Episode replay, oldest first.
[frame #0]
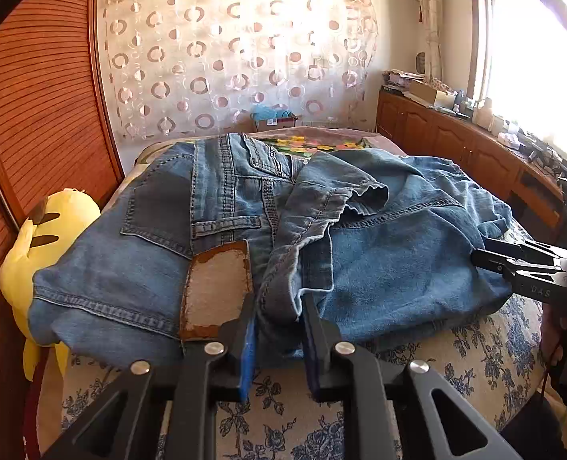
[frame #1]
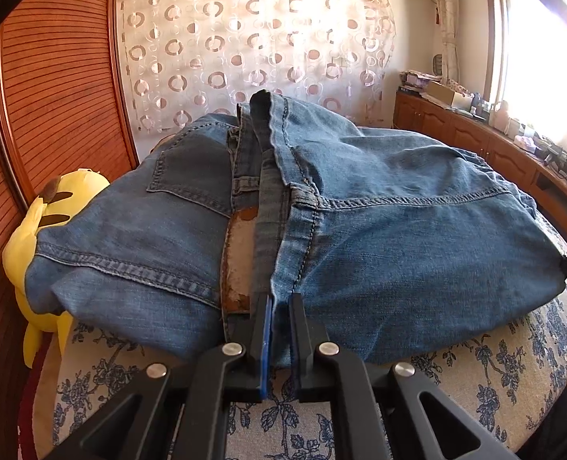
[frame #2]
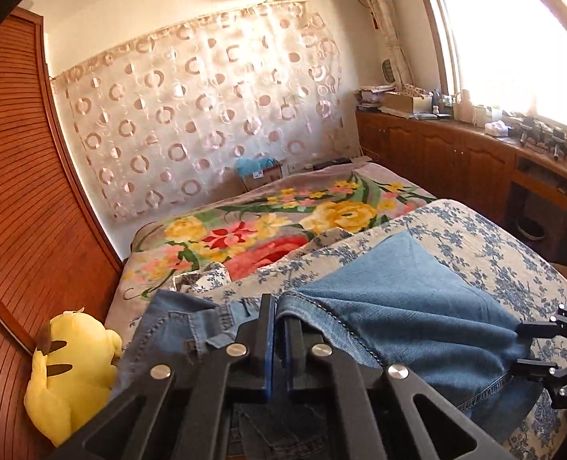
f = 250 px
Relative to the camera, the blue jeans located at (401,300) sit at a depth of 179 millimeters.
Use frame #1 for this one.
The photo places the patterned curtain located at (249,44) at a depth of 1470 millimeters.
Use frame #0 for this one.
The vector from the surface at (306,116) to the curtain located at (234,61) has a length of 777 millimeters.
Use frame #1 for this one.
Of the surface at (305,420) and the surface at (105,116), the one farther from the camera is the surface at (105,116).
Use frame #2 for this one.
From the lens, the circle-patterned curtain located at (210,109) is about 1633 millimeters away.
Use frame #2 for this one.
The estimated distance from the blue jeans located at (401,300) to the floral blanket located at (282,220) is 879 millimeters.
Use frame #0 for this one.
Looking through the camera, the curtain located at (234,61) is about 1540 millimeters away.
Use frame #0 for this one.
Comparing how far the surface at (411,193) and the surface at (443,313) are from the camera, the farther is the surface at (411,193).
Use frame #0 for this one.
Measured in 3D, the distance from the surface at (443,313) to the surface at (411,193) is 141 millimeters.
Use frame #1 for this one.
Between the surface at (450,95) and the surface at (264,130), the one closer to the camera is the surface at (264,130).
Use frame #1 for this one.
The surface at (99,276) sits 111 millimeters from the camera.
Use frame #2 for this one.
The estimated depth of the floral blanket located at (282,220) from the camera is 1047 millimeters.
